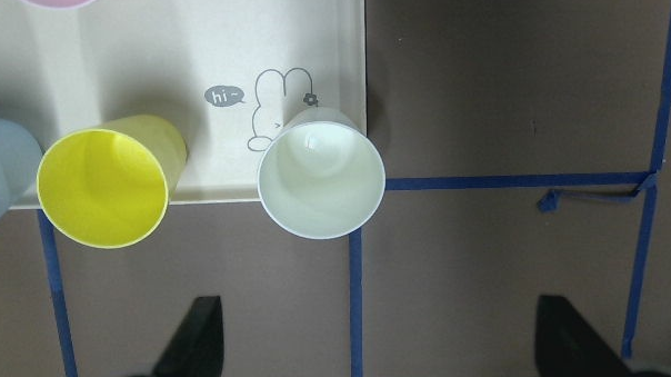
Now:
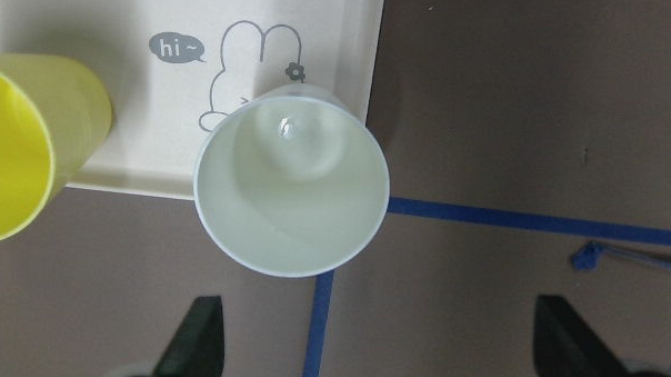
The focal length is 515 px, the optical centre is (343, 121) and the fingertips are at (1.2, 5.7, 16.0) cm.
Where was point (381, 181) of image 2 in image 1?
[379, 169]
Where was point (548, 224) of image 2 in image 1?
[515, 181]
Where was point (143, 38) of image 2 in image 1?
[200, 92]
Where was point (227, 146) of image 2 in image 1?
[273, 161]
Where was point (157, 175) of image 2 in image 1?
[223, 187]
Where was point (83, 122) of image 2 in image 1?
[174, 157]
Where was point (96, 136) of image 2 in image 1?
[181, 166]
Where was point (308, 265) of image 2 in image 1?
[339, 230]
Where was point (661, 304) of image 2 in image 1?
[615, 228]
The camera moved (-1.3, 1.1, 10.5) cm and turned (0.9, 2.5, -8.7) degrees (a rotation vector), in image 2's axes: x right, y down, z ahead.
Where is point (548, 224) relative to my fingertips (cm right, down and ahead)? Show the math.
Match in image 1: (515, 181)
Lens distortion: small
Corrected for the turn = (515, 181) rotated by (-0.9, -2.5, 8.7) degrees = (479, 212)
Shift in x = 479 - 548 = -69 px
Pixels from centre = 479 - 343 = 136 px
Depth = (focal length * move right - pixels from centre * move ahead) / shift = (515 * (-1.3) - 136 * 10.5) / (-69) = (-669.5 - 1428) / (-69) = -2097.5 / (-69) = 30.4 cm
Right of the camera = (x - centre x) * depth / focal length = (548 - 343) * 30.4 / 515 = 12.1 cm
Down from the camera = (y - centre y) * depth / focal length = (224 - 121) * 30.4 / 515 = 6.1 cm
From the fingertips = (right, down, depth) - fingertips = (12.1, 6.1, 30.4) - (1.2, 5.7, 16.0) = (10.9, 0.4, 14.4) cm
Between the fingers? no
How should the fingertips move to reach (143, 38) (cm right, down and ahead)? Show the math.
Match in image 1: (200, 92)
Lens distortion: small
Corrected for the turn = (200, 92) rotated by (-0.9, -2.5, 8.7) degrees = (181, 76)
Shift in x = 181 - 143 = 38 px
Pixels from centre = 181 - 343 = -162 px
Depth = (focal length * move right - pixels from centre * move ahead) / shift = (515 * (-1.3) - (-162) * 10.5) / 38 = (-669.5 - (-1701)) / 38 = 1031.5 / 38 = 27.1 cm
Right of the camera = (x - centre x) * depth / focal length = (143 - 343) * 27.1 / 515 = -10.5 cm
Down from the camera = (y - centre y) * depth / focal length = (38 - 121) * 27.1 / 515 = -4.4 cm
From the fingertips = (right, down, depth) - fingertips = (-10.5, -4.4, 27.1) - (1.2, 5.7, 16.0) = (-11.7, -10.1, 11.1) cm
Between the fingers? no
